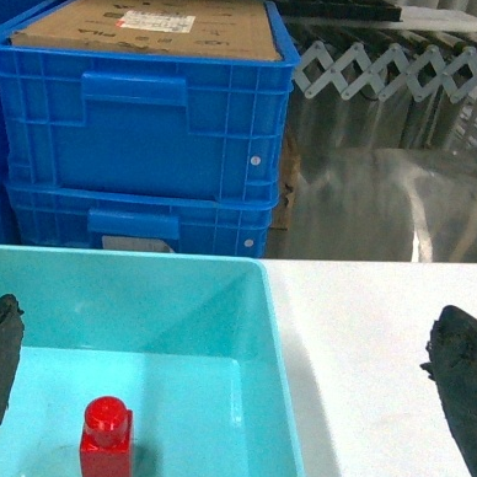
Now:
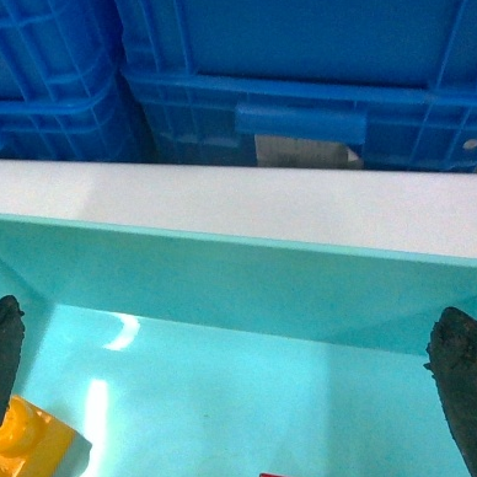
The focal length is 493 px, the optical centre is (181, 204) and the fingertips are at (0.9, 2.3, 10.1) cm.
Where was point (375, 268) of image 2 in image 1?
[168, 266]
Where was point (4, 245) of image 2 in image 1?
out of view
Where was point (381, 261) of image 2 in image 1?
[172, 260]
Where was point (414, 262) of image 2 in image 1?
[190, 259]
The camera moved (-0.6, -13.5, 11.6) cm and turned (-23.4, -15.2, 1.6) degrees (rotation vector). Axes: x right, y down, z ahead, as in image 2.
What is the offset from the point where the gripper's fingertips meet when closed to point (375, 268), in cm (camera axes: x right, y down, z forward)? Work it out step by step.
Same point in image 1: (168, 266)
Lens distortion: small
With the camera's turn undone = (168, 266) rotated by (23.4, 15.2, -1.6) degrees = (304, 56)
Disparity in y = 56 − 268 = -212 px
Pixels from centre = 56 − 204 = -148 px
Depth = (focal length × move down − pixels from centre × move ahead) / disparity = (493 × (-13.5) − (-148) × 11.6) / (-212) = (-6655.5 − (-1716.8)) / (-212) = -4938.7 / (-212) = 23.3 cm
Right of the camera = (x − centre x) × depth / focal length = (375 − 181) × 23.3 / 493 = 9.2 cm
Down from the camera = (y − centre y) × depth / focal length = (268 − 204) × 23.3 / 493 = 3.0 cm
Offset = (right, down, depth) − fingertips = (9.2, 3.0, 23.3) − (0.9, 2.3, 10.1) = (8.3, 0.7, 13.2) cm
Between the fingers? no
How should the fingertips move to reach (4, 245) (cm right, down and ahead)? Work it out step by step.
Same point in image 1: out of view, so can't triangulate
Depth ≈ 29.9 cm
Right of the camera = (x − centre x) × depth / focal length = (4 − 181) × 29.9 / 493 = -10.7 cm
Down from the camera = (y − centre y) × depth / focal length = (245 − 204) × 29.9 / 493 = 2.5 cm
Offset = (right, down, depth) − fingertips = (-10.7, 2.5, 29.9) − (0.9, 2.3, 10.1) = (-11.6, 0.2, 19.8) cm
Between the fingers? no
